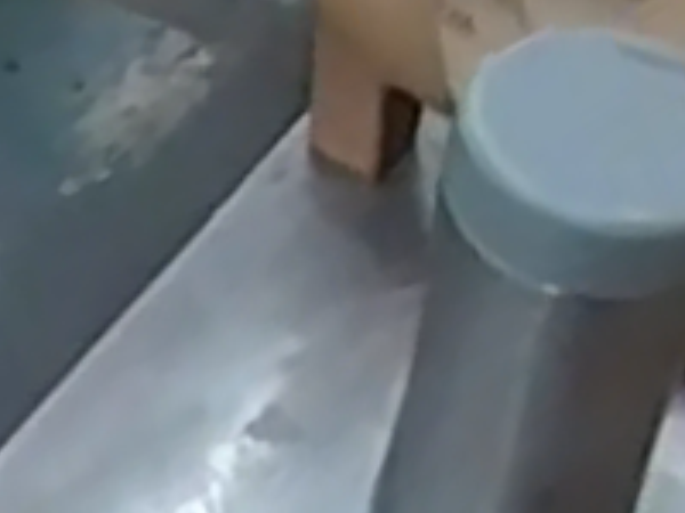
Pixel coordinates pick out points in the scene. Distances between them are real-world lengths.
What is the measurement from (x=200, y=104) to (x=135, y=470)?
20.0 centimetres

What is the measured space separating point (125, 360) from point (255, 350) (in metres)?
0.04

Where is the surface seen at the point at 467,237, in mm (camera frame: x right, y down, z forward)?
(29, -4, 494)

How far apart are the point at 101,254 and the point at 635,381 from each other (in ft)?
0.80

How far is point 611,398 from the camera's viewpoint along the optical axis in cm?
52.5

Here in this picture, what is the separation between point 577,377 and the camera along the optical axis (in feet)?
1.69

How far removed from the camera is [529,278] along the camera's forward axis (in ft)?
1.61

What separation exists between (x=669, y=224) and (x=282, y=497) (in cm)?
18.4

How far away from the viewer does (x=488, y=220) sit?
48.9cm

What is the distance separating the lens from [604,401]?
52.5cm

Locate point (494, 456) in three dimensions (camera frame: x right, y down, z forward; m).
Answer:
(0.039, 0.051, 0.538)

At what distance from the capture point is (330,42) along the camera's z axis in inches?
26.88

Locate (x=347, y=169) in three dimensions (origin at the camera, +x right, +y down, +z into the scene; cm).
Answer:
(0.2, -3.0, 71.2)

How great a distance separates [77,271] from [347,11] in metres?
0.13

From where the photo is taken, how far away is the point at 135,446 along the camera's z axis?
0.62 metres

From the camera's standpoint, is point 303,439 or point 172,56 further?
point 172,56

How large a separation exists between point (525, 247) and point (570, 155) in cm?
2.4

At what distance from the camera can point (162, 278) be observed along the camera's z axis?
676 millimetres

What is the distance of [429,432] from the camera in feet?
1.82
